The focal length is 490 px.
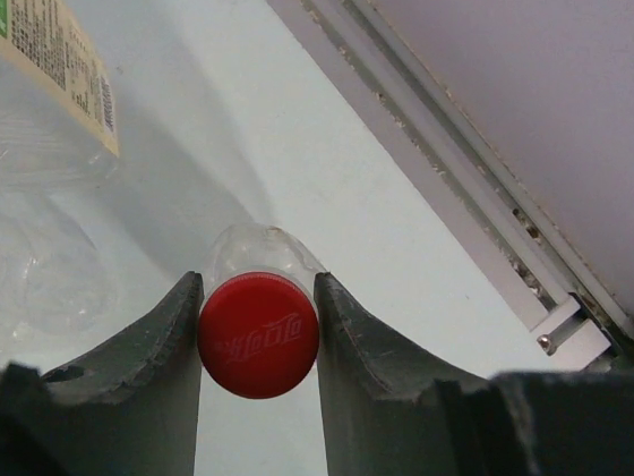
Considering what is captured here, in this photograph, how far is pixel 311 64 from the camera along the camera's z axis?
1.046ft

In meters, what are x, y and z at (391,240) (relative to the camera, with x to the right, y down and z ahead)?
(0.045, 0.002, 0.311)

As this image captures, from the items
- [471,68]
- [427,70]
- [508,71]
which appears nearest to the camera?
[508,71]

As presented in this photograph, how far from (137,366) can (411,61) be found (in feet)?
1.093

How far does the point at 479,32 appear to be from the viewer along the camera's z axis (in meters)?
0.306

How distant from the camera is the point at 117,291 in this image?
11.13 inches

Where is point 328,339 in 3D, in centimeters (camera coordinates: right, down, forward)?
(0.2, 2.2, 10.9)

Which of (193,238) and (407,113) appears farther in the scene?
(407,113)

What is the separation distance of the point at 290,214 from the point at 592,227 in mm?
201

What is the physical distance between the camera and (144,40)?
0.305 metres

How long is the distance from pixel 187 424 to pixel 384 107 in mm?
285

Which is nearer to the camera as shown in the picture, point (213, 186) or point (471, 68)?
point (213, 186)

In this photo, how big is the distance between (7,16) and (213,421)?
229 millimetres

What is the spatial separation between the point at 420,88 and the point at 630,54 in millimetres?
137

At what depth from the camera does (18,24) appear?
0.499 feet

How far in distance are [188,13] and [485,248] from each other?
25.1cm

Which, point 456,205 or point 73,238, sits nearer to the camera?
point 73,238

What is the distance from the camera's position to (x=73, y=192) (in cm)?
28.3

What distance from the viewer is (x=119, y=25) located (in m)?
0.304

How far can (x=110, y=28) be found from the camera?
30.3 centimetres

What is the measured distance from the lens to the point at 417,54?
361mm

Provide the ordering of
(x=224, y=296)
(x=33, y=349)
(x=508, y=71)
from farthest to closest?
(x=508, y=71) > (x=33, y=349) > (x=224, y=296)

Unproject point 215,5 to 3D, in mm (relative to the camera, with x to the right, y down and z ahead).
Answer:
(-68, -156, 315)
